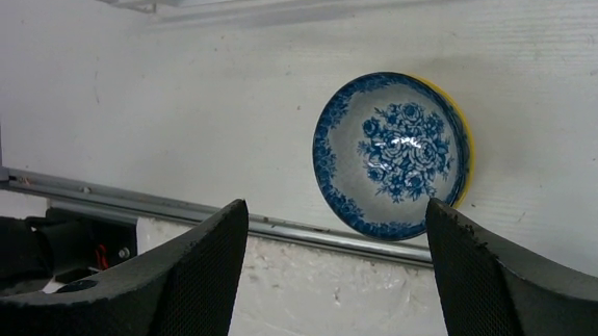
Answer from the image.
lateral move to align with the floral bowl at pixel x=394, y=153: Right: 4 centimeters
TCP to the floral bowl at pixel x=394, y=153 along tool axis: 12 centimeters
